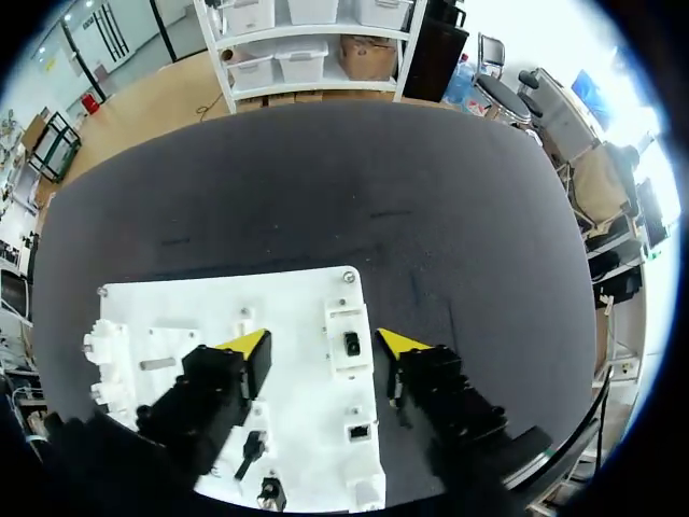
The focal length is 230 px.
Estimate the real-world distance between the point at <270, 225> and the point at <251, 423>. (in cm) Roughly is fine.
The distance is about 18 centimeters.
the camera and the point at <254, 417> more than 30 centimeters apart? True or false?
False.
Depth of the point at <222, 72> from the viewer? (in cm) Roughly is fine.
Its depth is about 86 centimeters.
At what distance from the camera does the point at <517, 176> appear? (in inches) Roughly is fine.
Roughly 10 inches.
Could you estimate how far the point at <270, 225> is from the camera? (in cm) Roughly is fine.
20 centimeters from the camera.
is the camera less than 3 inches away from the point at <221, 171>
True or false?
False.
